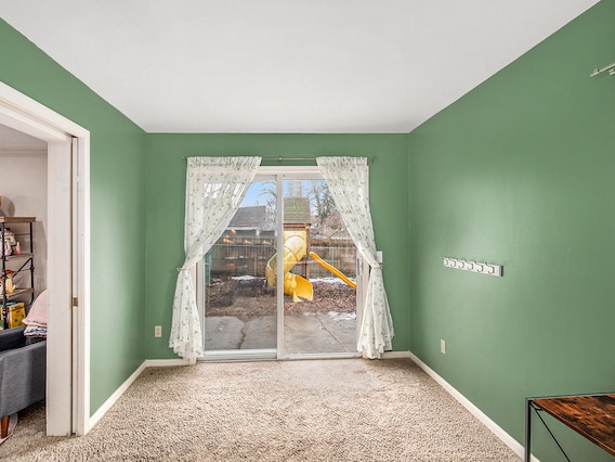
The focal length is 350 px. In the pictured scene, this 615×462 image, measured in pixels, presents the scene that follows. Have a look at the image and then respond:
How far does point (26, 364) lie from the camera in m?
2.63

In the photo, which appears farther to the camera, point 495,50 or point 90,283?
point 90,283

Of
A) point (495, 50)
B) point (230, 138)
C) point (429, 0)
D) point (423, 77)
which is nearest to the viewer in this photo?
point (429, 0)

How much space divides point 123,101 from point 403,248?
3259mm

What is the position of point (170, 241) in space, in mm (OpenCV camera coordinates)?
(-1563, 117, 3951)

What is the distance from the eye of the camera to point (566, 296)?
204 centimetres

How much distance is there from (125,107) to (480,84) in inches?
119

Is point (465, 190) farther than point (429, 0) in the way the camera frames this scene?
Yes

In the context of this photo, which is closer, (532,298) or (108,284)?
(532,298)

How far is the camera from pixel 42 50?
6.93 feet

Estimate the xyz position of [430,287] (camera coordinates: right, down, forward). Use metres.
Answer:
(1.27, 0.59, 3.71)

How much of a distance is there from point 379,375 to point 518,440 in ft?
4.67

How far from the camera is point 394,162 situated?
419 centimetres

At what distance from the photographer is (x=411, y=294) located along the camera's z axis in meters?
4.15

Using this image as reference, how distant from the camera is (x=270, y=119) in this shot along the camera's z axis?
356 cm

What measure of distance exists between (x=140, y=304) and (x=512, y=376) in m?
3.50

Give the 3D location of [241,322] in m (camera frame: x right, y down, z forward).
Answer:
(-0.77, 1.07, 4.11)

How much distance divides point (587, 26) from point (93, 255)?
3489mm

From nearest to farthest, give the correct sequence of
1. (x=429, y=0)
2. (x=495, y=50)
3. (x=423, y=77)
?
(x=429, y=0) → (x=495, y=50) → (x=423, y=77)

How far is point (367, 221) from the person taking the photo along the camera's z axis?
4.08 metres

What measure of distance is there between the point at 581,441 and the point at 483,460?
654mm

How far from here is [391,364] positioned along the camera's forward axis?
3.94 meters

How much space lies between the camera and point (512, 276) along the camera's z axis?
8.11 ft
